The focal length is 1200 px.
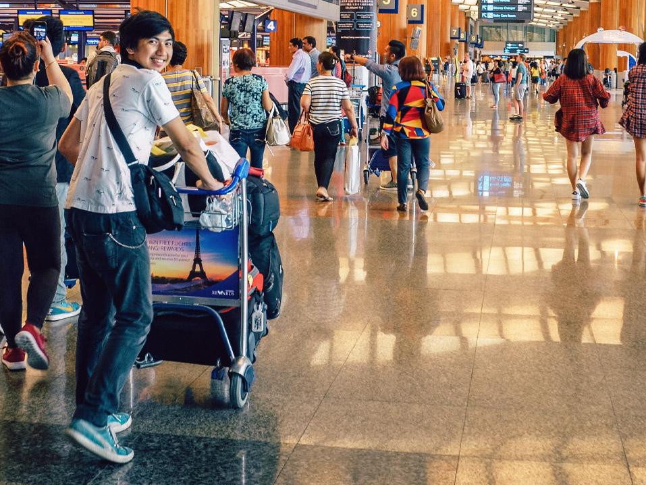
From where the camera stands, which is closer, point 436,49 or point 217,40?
point 217,40

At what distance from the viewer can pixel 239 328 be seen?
4514mm

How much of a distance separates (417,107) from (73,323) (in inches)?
206

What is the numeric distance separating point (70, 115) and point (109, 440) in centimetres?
264

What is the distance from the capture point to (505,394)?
15.2 ft

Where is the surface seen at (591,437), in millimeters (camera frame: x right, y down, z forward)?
(902, 657, 4128)

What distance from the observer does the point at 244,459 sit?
380cm

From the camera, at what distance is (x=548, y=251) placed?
8306mm

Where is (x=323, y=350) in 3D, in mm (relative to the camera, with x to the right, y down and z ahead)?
(-1, 477, 5289)

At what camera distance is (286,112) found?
707 inches

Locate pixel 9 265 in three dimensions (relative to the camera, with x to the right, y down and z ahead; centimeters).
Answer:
(-128, 10, 480)

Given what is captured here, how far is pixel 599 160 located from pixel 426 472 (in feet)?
43.4

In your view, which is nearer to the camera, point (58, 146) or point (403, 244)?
point (58, 146)

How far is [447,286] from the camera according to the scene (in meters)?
6.93

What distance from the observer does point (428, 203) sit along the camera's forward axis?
10.8 m

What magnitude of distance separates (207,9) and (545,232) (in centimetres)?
1165

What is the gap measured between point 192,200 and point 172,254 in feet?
0.89

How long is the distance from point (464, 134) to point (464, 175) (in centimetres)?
867

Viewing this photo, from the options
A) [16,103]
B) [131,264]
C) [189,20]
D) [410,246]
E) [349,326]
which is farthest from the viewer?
[189,20]

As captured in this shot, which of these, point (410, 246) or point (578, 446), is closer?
point (578, 446)

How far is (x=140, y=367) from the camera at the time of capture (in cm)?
473

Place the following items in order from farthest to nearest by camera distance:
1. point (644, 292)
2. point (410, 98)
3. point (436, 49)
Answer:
point (436, 49), point (410, 98), point (644, 292)

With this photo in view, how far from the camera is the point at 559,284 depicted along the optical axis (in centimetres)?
707
